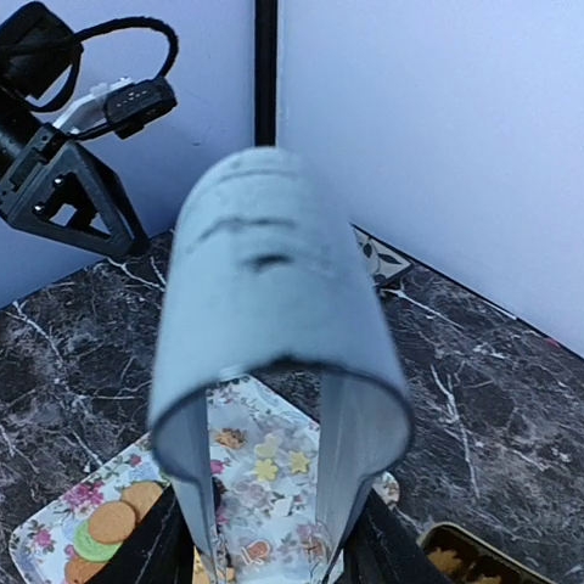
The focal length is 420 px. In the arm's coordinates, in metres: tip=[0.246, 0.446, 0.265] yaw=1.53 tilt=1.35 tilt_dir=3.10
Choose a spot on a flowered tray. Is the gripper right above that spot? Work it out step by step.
Flowered tray: at (263, 443)
Spot straight below the gripper: (268, 504)
Error right in the picture ≈ 0.002 m
Error up in the picture ≈ 0.164 m
Picture right, in the arm's axes = (cos(yaw), sin(yaw)) = (cos(1.53), sin(1.53)) = (0.041, 0.999)
Picture up, in the arm's axes = (-sin(yaw), cos(yaw)) = (-0.999, 0.041)
Move = error right × picture right + error up × picture up = 0.002 × (0.041, 0.999) + 0.164 × (-0.999, 0.041) = (-0.164, 0.009) m
Target = tip + move = (0.246, 0.446) + (-0.164, 0.009) = (0.082, 0.455) m
Length of the move = √((-0.164)² + 0.009²) = 0.164 m
Lined up (within 0.02 m)? 0.164 ≥ 0.02, so no
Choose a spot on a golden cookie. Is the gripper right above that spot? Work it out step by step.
Golden cookie: at (77, 568)
Spot straight below the gripper: (268, 504)
Error right in the picture ≈ -0.145 m
Error up in the picture ≈ 0.025 m, ignoring height (the point only appears below the landing spot because of the viewpoint)
Picture right, in the arm's axes = (cos(yaw), sin(yaw)) = (cos(1.53), sin(1.53)) = (0.041, 0.999)
Picture up, in the arm's axes = (-sin(yaw), cos(yaw)) = (-0.999, 0.041)
Move = error right × picture right + error up × picture up = -0.145 × (0.041, 0.999) + 0.025 × (-0.999, 0.041) = (-0.031, -0.144) m
Target = tip + move = (0.246, 0.446) + (-0.031, -0.144) = (0.215, 0.302) m
Length of the move = √((-0.031)² + (-0.144)²) = 0.147 m
Lined up (within 0.02 m)? 0.147 ≥ 0.02, so no
